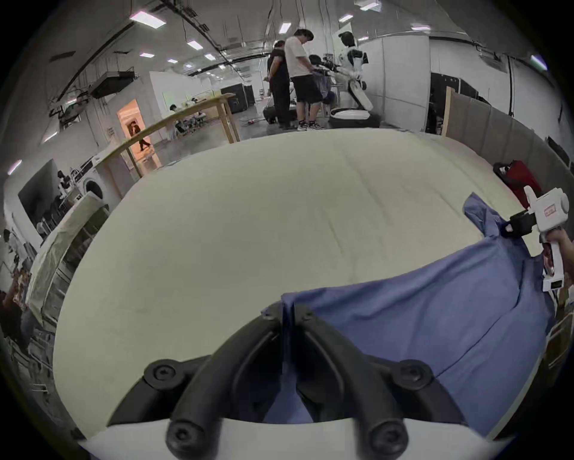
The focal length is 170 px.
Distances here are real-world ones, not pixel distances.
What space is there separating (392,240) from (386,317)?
0.139 meters

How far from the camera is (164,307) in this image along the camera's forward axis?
7.78 inches

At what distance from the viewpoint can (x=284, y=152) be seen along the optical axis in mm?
537

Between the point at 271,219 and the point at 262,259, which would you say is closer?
the point at 262,259

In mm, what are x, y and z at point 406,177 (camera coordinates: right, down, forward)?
(307, -138, 357)

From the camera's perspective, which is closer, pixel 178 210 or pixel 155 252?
pixel 155 252

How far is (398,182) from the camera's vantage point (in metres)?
0.342

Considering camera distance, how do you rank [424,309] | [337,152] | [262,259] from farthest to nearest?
1. [337,152]
2. [262,259]
3. [424,309]

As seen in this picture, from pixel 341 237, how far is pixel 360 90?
98.15 inches

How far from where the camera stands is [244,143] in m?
0.701

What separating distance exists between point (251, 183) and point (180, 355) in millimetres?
380

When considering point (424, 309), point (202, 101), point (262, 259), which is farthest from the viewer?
point (202, 101)

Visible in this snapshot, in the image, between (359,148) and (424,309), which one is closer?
(424,309)

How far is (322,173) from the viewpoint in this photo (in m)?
0.398

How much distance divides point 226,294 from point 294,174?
0.320 m

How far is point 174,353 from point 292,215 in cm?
28.5

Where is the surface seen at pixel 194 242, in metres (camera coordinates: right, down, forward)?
(-0.174, 0.022, 0.289)

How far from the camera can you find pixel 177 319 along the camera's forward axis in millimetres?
184

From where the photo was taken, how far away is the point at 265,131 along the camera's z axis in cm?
264.9

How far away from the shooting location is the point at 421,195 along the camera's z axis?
0.302 meters

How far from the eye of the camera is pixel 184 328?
17.5 cm

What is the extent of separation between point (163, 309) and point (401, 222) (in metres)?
0.414

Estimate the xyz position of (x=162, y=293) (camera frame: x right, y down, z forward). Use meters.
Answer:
(-0.203, 0.102, 0.215)
